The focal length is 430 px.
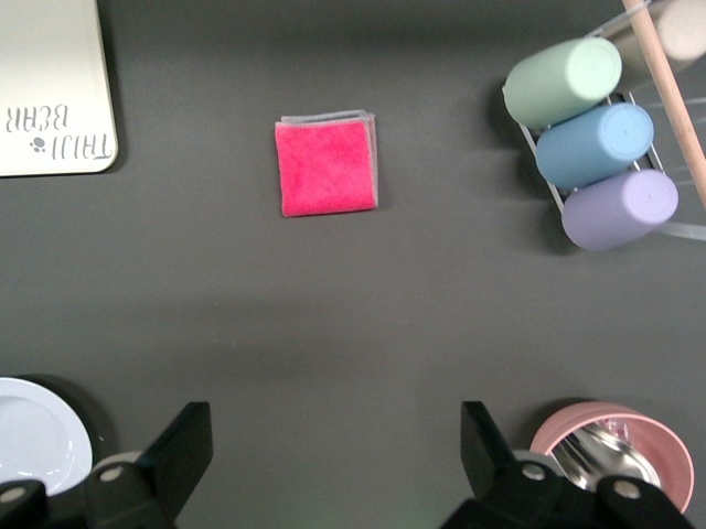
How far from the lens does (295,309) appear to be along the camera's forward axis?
0.579 m

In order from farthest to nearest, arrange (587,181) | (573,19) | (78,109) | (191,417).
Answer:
(78,109), (573,19), (587,181), (191,417)

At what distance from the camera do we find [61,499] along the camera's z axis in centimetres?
10.4

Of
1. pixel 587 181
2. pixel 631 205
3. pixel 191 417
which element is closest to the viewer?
pixel 191 417

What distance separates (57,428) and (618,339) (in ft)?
2.624

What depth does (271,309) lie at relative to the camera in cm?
58.0

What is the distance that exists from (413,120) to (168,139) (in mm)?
310

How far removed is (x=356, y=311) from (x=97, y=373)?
38.6 cm

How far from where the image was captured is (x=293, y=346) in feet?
1.935

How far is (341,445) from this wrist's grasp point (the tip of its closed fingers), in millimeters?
496

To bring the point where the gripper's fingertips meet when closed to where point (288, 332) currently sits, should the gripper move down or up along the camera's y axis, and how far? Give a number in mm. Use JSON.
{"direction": "down", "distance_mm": 31}

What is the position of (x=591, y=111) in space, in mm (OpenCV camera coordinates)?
(219, -144, 394)

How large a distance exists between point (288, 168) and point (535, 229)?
32.3 cm

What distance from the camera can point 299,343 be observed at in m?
0.589

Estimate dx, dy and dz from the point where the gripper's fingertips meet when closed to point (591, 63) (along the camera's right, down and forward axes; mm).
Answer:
(212, -233, 197)

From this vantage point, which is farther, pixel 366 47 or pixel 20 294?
pixel 20 294

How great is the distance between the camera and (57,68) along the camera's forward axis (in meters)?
0.525

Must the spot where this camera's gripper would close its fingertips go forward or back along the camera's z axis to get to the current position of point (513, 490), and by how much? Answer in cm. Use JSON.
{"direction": "back", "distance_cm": 6.6}

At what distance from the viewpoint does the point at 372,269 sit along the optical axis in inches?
22.23

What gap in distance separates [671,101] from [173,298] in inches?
23.38

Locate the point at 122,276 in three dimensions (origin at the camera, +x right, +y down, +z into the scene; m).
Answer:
(-0.318, 0.013, 0.578)

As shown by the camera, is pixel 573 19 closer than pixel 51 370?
Yes

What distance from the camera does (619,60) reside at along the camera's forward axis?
36.1 centimetres

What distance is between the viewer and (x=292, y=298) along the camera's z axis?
0.576m

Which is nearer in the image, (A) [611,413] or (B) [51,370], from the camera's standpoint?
(A) [611,413]

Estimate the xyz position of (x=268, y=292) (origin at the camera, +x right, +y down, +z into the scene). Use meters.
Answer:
(-0.118, 0.036, 0.576)

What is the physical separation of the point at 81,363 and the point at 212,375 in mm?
192
